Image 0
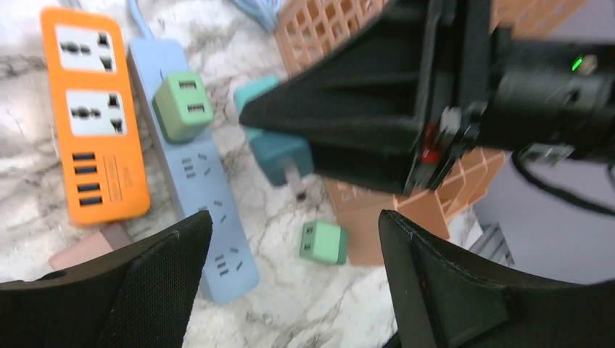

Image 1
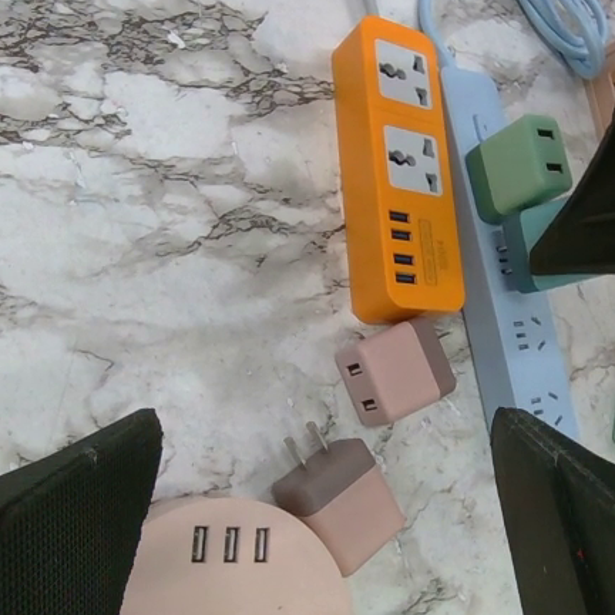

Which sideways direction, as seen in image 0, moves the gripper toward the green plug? left
